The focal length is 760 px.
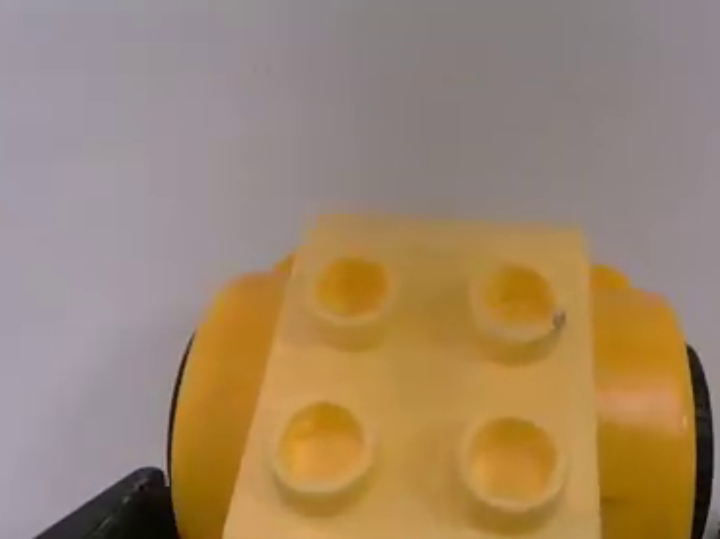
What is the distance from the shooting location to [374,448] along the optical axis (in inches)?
2.63

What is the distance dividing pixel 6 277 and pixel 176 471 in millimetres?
74

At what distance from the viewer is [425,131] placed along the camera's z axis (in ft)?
0.493

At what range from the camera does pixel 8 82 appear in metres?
0.172

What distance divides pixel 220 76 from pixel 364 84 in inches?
1.24

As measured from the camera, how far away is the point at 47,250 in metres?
0.142

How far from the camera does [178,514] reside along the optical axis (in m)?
0.081

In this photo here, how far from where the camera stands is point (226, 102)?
6.35 inches

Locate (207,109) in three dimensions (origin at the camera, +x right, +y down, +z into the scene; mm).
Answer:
(-31, -33, 161)

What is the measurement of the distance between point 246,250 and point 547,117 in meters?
0.065

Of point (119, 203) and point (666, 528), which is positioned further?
point (119, 203)

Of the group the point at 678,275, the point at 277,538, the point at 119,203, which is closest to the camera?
the point at 277,538

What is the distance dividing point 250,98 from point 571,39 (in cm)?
7.2

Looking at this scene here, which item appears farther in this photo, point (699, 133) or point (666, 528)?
point (699, 133)

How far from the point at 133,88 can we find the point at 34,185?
1.20 inches

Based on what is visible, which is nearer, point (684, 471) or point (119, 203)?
point (684, 471)

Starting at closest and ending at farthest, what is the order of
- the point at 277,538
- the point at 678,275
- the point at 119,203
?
1. the point at 277,538
2. the point at 678,275
3. the point at 119,203

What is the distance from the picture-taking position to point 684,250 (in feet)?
0.416

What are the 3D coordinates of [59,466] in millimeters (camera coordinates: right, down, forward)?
(-43, 28, 116)

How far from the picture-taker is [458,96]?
0.510ft

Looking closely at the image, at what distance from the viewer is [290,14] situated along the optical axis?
0.585ft

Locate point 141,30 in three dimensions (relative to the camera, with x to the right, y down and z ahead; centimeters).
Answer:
(-5.0, -5.6, 18.0)
